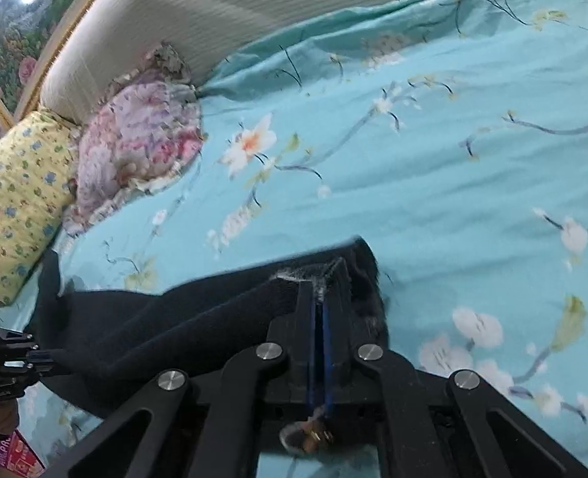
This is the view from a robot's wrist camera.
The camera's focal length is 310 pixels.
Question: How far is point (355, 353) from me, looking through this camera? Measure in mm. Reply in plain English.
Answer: From the lens, point (355, 353) is about 82 millimetres away.

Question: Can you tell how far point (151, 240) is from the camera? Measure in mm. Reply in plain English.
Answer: Point (151, 240) is at a depth of 400 millimetres.

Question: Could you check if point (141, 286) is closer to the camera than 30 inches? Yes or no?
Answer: Yes.

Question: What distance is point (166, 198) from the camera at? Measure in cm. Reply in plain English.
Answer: From the viewpoint of this photo, point (166, 198) is 45.6 centimetres away.

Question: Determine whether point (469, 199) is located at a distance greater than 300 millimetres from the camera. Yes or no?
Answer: No.

